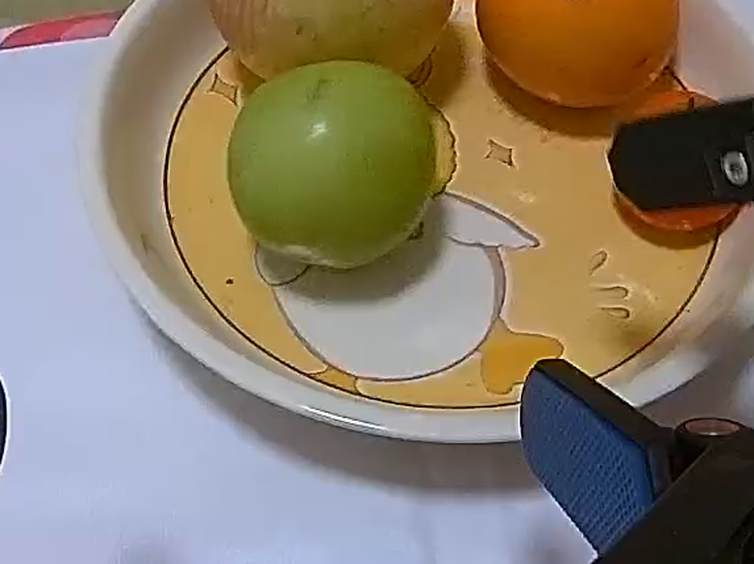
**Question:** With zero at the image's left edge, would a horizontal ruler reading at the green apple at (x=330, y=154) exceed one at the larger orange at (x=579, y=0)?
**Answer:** no

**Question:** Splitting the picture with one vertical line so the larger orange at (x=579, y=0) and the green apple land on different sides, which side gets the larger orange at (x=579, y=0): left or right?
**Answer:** right

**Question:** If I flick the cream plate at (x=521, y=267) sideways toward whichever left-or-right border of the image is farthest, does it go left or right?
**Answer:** left

